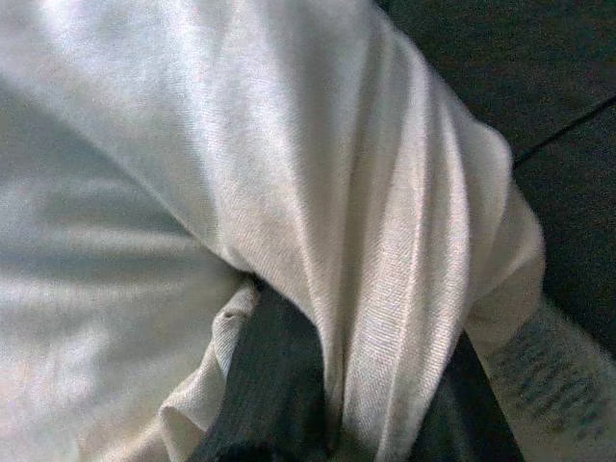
What's the distance to the surface at column 334, row 110 from the camera position?
6.7 cm

If I'm looking through this camera, how far away is the surface at column 158, row 354?
8.4 cm

Please tell me the depth of the surface at column 196, row 328 as seen from the camera.
8.6 cm

